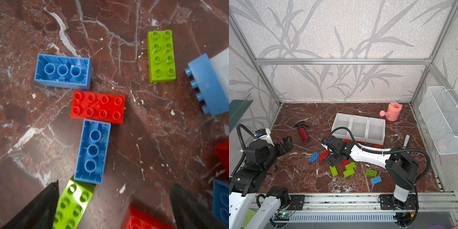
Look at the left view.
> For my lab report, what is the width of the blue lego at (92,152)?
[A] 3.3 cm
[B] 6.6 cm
[A]
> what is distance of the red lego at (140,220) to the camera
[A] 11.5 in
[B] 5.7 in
[B]
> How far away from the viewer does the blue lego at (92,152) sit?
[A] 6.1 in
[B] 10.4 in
[A]
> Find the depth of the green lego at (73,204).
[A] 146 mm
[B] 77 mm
[A]
